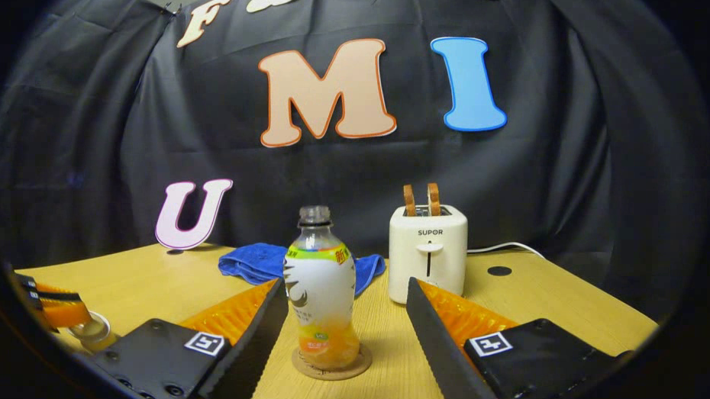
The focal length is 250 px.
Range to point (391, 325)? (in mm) 278
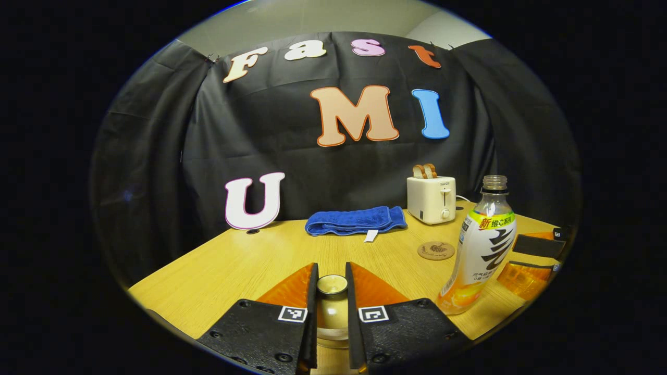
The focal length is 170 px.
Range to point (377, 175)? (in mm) 677
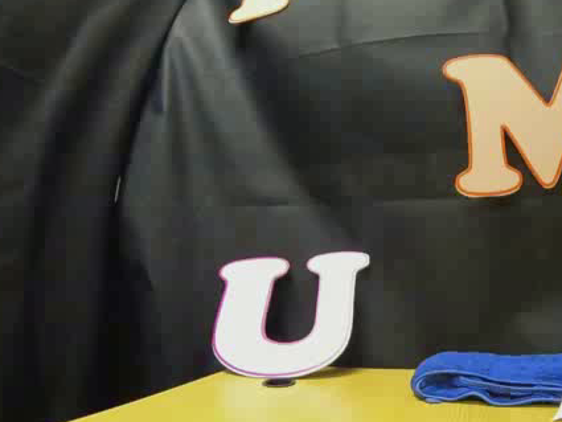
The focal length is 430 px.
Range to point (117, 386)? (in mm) 740
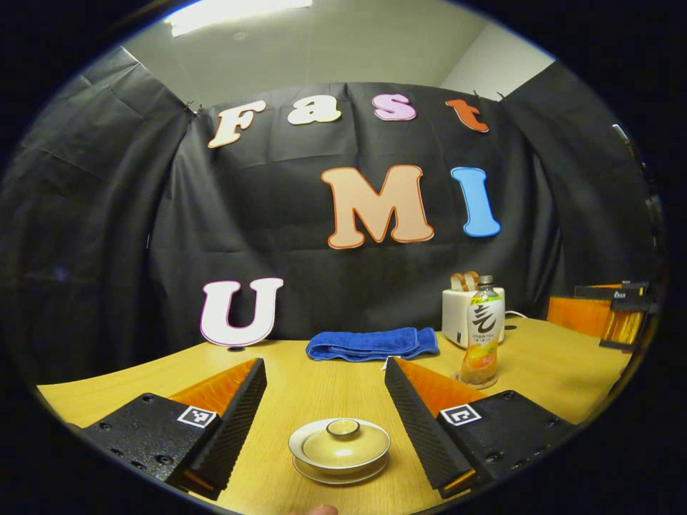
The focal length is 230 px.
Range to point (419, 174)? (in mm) 731
